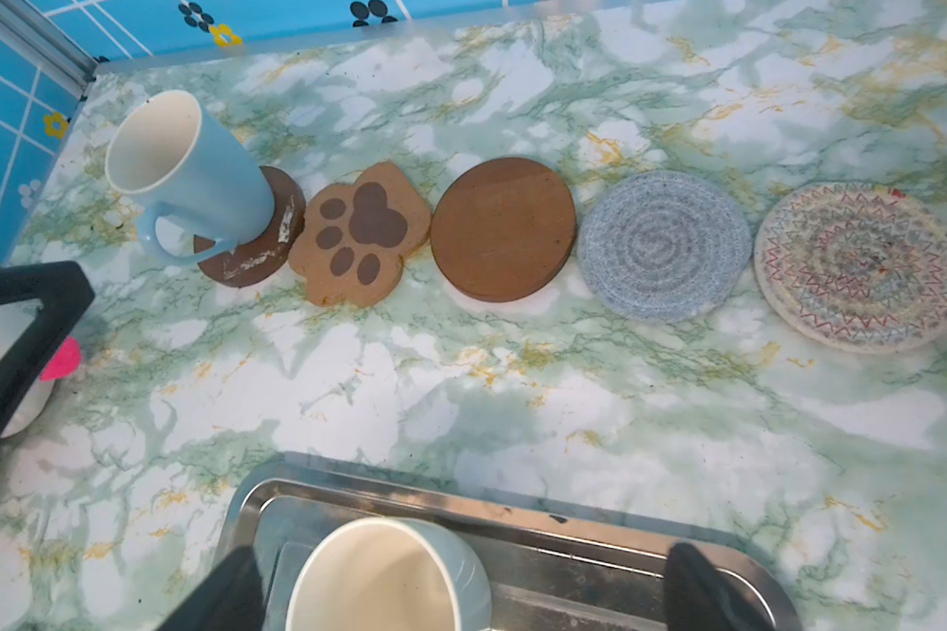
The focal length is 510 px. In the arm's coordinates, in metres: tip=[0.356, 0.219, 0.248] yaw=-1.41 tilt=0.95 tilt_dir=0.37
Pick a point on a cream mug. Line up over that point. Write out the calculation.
Cream mug: pixel (375, 627)
Going straight down, the gripper lands at: (560, 563)
Offset right in the picture ~ -0.097 m
Offset up in the picture ~ -0.030 m
Picture right, in the arm's axes = (cos(yaw), sin(yaw)) = (cos(-1.41), sin(-1.41)) = (0.160, -0.987)
Picture up, in the arm's axes = (-sin(yaw), cos(yaw)) = (0.987, 0.160)
Move = offset right * picture right + offset up * picture up = -0.097 * (0.160, -0.987) + (-0.030) * (0.987, 0.160) = (-0.045, 0.091) m
Target = tip + move = (0.356, 0.219) + (-0.045, 0.091) = (0.311, 0.310) m
Length of the move = sqrt((-0.045)**2 + 0.091**2) = 0.102 m
Already lined up (within 0.02 m)? 0.102 >= 0.02, so no
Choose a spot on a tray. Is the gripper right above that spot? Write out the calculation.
Tray: pixel (560, 523)
Going straight down, the gripper lands at: (560, 563)
Offset right in the picture ~ 0.002 m
Offset up in the picture ~ 0.019 m
Picture right, in the arm's axes = (cos(yaw), sin(yaw)) = (cos(-1.41), sin(-1.41)) = (0.160, -0.987)
Picture up, in the arm's axes = (-sin(yaw), cos(yaw)) = (0.987, 0.160)
Move = offset right * picture right + offset up * picture up = 0.002 * (0.160, -0.987) + 0.019 * (0.987, 0.160) = (0.019, 0.001) m
Target = tip + move = (0.356, 0.219) + (0.019, 0.001) = (0.375, 0.220) m
Length of the move = sqrt(0.019**2 + 0.001**2) = 0.019 m
Lined up (within 0.02 m)? 0.019 < 0.02, so yes
